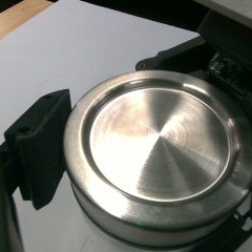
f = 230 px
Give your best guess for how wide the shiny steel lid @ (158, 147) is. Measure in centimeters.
7.0 centimeters
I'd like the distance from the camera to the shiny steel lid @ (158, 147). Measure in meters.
0.085 meters
